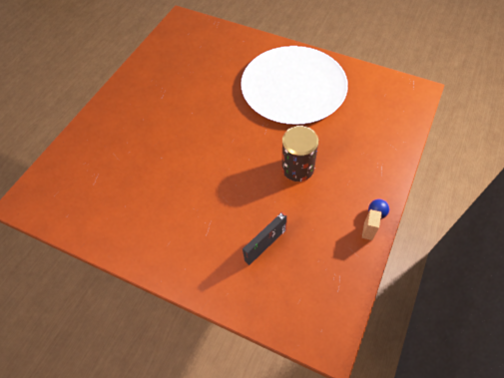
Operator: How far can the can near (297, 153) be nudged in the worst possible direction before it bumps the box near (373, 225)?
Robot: ~15.5 centimetres
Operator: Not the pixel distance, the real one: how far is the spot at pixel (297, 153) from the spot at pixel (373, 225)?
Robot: ~20.5 centimetres
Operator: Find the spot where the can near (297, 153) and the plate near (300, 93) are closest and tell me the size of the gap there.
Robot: ~7.9 centimetres
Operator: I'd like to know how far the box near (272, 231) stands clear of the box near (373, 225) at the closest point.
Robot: ~15.6 centimetres
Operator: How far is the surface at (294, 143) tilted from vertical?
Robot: ~90°
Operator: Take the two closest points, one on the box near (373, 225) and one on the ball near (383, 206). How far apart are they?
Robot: ~0.7 centimetres
